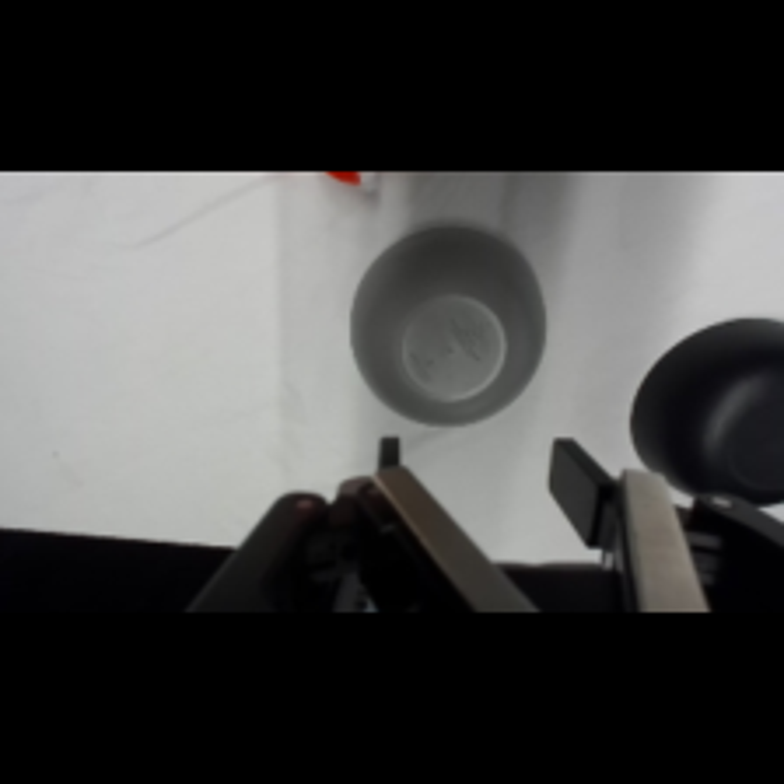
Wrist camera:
Tell me if the grey bowl is wider than 10 centimeters.
A. Yes B. No
A
Please tell me the depth of the grey bowl as seen from the camera.
A. 33.9 centimeters B. 16.5 centimeters
A
